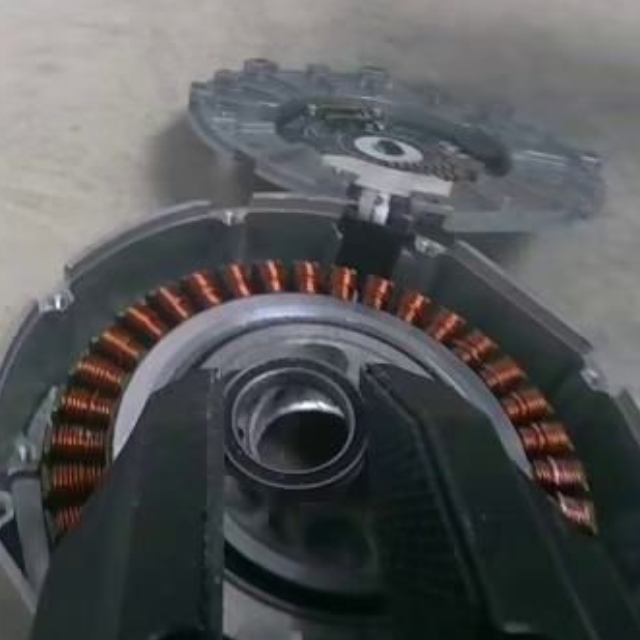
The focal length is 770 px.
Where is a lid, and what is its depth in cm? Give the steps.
Pixel: (410, 151)
Edge pixels: (191, 86), (591, 213)
Apparent span = sqrt((591 - 191)^2 + (213 - 86)^2) = 420 px
Real span: about 8.7 cm
Distance from the camera = focal length * real span / apparent span = 770 * 8.7 / 420 = 15.9 cm
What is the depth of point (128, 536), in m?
0.065
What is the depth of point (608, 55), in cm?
23.4
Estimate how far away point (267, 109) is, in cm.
16.5
